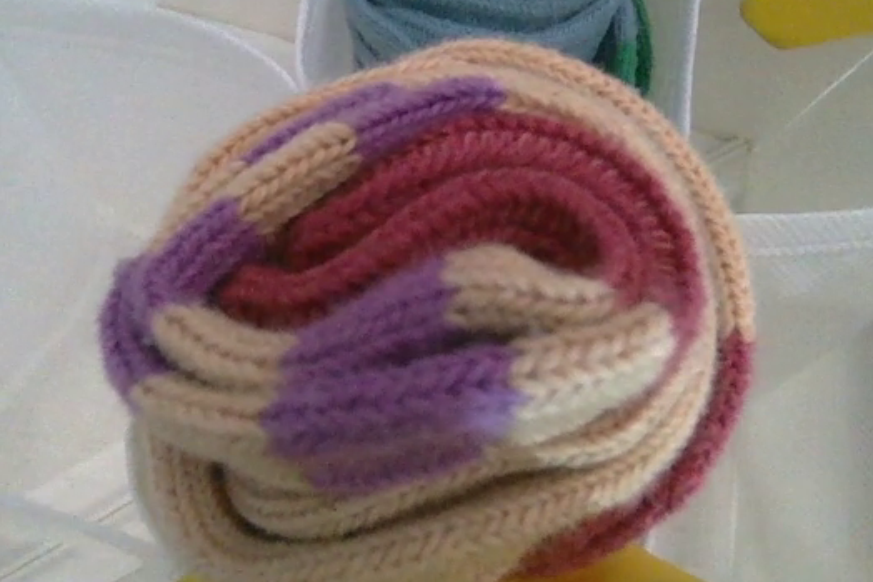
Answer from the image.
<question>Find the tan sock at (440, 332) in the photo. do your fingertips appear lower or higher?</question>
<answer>In the photo, the fingertips appear lower than the tan sock at (440, 332).</answer>
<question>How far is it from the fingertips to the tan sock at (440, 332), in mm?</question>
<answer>My estimate: 54 mm.</answer>
